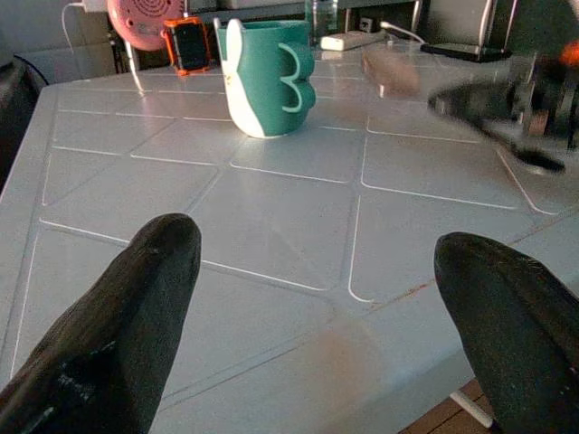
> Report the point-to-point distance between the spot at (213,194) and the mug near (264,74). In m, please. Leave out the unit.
0.114
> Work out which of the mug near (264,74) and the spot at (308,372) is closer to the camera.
spot at (308,372)
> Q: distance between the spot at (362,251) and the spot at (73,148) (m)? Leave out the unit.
0.312
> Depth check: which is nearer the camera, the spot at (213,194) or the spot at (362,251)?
spot at (362,251)
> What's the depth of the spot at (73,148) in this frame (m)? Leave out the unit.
0.357
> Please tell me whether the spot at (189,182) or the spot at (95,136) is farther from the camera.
spot at (95,136)
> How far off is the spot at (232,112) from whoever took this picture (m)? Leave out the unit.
0.339
